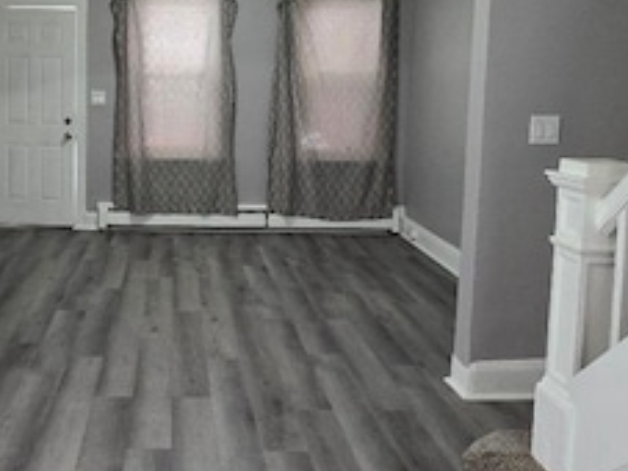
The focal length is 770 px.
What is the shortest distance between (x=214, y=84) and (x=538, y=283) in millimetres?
3589

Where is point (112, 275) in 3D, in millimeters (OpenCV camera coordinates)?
(-1412, 278, 5221)

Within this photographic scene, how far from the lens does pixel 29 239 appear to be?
610 centimetres

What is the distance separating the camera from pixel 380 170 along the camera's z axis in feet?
22.3

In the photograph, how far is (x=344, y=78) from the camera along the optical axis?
6.61m

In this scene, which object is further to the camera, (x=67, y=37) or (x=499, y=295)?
(x=67, y=37)

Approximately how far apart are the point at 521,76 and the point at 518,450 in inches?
64.2

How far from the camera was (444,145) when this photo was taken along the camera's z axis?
595cm

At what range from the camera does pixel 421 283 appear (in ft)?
18.0

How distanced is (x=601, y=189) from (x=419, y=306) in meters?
2.78

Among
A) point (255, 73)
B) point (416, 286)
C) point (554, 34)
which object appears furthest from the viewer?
point (255, 73)

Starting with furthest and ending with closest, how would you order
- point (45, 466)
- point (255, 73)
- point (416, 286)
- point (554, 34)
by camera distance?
point (255, 73) → point (416, 286) → point (554, 34) → point (45, 466)

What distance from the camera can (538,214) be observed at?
12.1 feet

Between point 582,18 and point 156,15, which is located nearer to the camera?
point 582,18

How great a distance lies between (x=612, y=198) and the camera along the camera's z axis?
2.24 meters

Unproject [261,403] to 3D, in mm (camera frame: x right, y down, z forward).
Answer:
(-251, 721, 3455)

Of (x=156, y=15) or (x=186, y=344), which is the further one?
(x=156, y=15)

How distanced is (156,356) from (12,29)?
12.2 ft

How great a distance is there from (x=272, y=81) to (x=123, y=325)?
9.93 ft

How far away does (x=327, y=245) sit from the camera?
6449 millimetres

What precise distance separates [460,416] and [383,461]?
1.89ft

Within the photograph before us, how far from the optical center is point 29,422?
3.08m

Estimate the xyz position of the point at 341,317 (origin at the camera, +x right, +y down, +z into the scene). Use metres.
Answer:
(0.13, 0.47, 4.69)
